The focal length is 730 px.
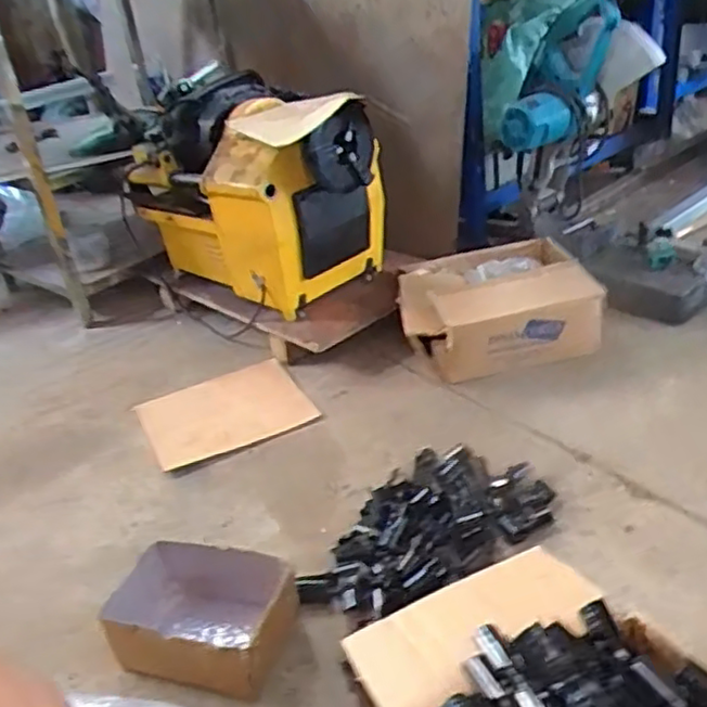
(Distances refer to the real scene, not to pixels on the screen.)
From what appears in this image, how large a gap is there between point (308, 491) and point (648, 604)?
529 millimetres

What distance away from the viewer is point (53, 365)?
1.82 metres

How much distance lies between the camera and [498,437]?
1215mm

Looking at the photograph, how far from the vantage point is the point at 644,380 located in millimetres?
1354

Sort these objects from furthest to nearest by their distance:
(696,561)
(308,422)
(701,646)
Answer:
1. (308,422)
2. (696,561)
3. (701,646)

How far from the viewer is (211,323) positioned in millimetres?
1806

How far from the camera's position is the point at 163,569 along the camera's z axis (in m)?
1.01

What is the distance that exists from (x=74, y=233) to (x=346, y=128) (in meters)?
1.05

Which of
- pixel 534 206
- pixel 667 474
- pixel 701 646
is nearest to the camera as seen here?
pixel 701 646

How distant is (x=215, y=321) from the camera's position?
5.870ft

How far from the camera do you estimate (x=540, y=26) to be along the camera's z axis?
178.0cm

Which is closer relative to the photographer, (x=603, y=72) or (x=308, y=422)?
(x=308, y=422)

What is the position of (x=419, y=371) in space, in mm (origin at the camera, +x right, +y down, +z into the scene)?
(127, 35, 1420)

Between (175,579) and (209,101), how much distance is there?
1.10 meters

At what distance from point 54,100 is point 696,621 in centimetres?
258.3

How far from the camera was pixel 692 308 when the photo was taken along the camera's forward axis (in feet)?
4.81

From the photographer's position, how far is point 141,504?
1.22 meters

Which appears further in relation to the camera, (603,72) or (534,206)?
(534,206)

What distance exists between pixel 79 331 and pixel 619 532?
4.693ft

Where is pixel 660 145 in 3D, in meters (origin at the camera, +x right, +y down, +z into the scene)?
(0.965, -0.652, 2.304)

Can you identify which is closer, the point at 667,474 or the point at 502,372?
the point at 667,474

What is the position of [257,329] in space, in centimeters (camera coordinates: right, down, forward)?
(-21.2, -5.4, 162.1)

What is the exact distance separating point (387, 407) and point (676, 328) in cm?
62.3
